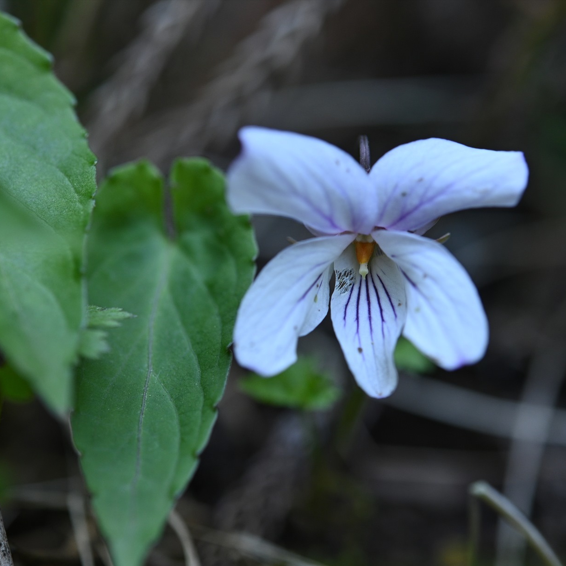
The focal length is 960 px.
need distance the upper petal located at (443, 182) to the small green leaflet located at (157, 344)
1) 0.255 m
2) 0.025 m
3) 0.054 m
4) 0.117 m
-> 2) 0.025 m
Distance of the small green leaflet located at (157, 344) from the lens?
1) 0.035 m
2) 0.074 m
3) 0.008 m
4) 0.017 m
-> 2) 0.074 m
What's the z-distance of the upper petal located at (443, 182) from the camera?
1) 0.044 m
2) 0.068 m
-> 2) 0.068 m
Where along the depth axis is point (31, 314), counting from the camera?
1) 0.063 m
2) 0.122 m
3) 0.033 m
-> 1) 0.063 m
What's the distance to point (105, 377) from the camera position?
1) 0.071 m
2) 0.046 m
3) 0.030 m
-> 1) 0.071 m
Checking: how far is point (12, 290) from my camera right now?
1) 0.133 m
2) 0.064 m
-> 2) 0.064 m
